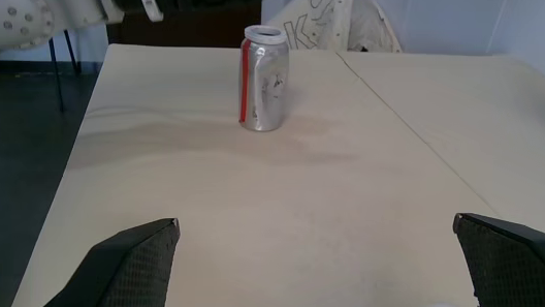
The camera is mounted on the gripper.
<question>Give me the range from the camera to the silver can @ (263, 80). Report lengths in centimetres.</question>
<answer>Depth: 42.5 cm.</answer>
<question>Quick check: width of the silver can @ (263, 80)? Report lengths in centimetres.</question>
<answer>5.1 cm or so.</answer>
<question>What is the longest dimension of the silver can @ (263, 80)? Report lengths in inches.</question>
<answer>It comes to about 4.4 in.</answer>
